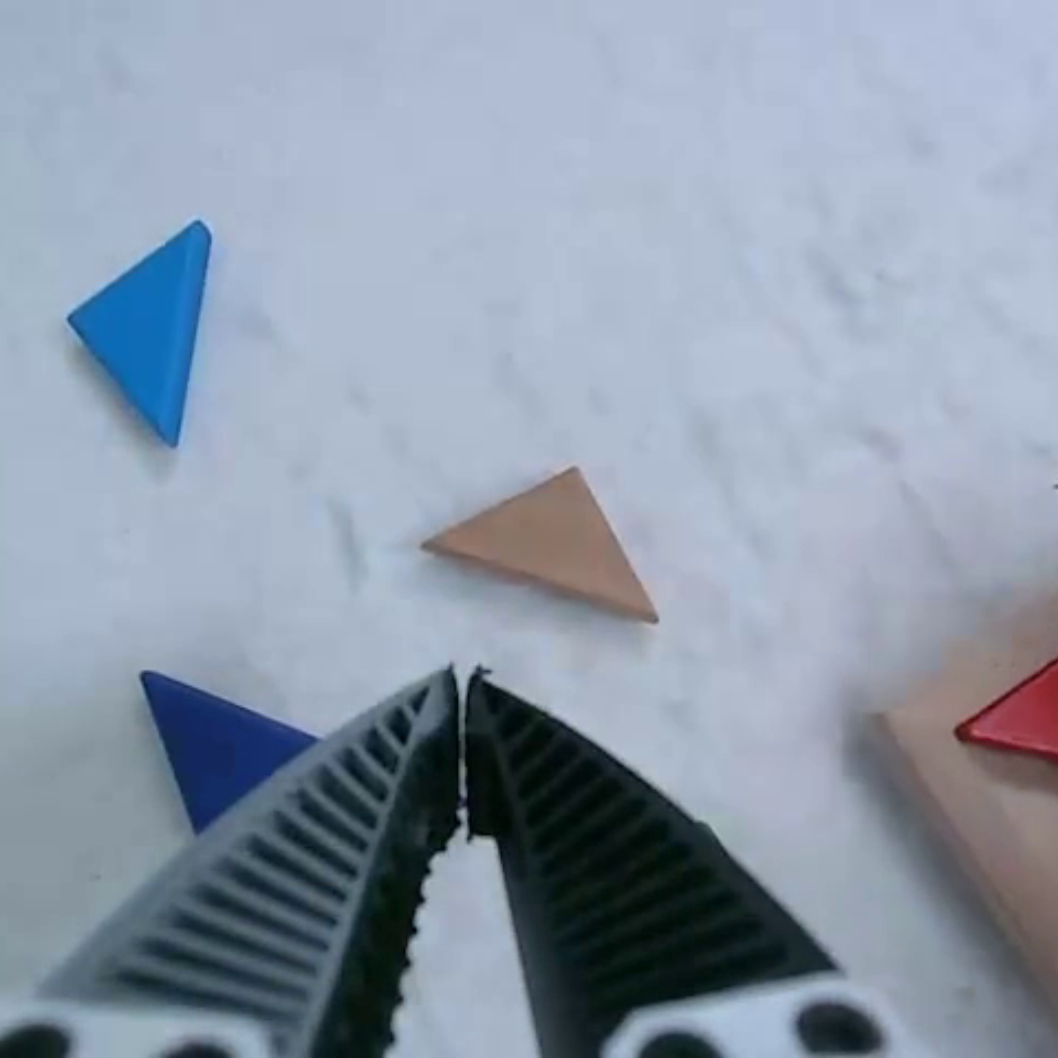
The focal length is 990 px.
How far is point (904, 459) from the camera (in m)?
0.20
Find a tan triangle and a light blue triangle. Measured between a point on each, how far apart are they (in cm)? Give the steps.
Tan triangle: at (554, 547), depth ≈ 19.0 cm
Light blue triangle: at (150, 325), depth ≈ 19.7 cm
Gap across the image ≈ 9.1 cm
Depth gap = 19.7 - 19.0 = 0.7 cm
Distance = √(gap across the image² + depth gap²) = √(9.1² + 0.7²) = 9.1 cm
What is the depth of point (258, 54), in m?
0.22
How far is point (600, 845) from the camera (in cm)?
9.6
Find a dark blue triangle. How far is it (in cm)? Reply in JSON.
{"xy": [221, 741], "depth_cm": 18.3}
